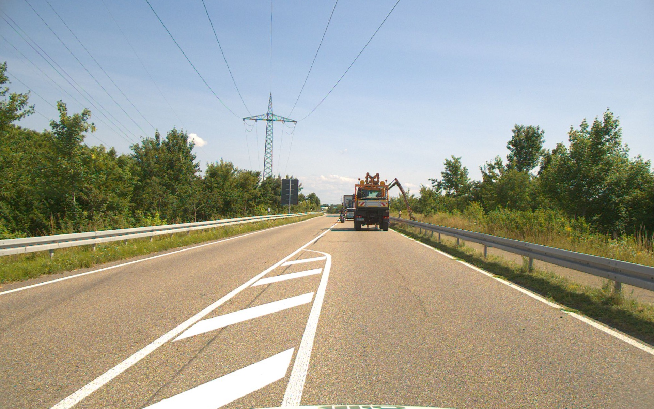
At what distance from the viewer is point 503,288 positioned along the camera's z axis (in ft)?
34.7

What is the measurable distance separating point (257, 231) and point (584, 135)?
19399mm

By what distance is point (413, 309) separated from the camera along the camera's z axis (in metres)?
8.20

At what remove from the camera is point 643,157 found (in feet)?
103

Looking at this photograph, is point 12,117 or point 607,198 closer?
point 12,117

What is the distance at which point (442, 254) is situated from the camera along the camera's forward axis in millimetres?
17897

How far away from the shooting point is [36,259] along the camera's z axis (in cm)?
1213

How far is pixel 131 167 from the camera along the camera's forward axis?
136 ft

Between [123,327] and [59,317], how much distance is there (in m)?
1.25

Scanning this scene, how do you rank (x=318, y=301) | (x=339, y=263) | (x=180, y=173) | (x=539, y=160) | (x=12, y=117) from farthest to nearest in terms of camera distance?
(x=539, y=160) > (x=180, y=173) > (x=12, y=117) > (x=339, y=263) > (x=318, y=301)

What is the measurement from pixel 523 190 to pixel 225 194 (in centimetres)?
2924

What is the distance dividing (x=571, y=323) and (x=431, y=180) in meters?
51.1

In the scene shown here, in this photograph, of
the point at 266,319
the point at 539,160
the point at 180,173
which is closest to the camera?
the point at 266,319

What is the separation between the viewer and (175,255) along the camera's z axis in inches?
652

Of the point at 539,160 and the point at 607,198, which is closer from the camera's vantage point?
the point at 607,198

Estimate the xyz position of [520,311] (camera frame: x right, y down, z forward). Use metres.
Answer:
(2.83, 1.57, 8.25)

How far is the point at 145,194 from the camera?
4785 cm

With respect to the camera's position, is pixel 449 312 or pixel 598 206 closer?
pixel 449 312

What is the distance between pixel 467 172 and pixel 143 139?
1292 inches

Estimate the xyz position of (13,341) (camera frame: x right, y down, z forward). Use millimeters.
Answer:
(-3529, 1479, 6077)

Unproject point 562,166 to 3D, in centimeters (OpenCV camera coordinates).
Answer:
(1154, -165, 2760)

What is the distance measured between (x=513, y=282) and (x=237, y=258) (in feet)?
26.3

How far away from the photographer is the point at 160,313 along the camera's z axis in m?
7.87
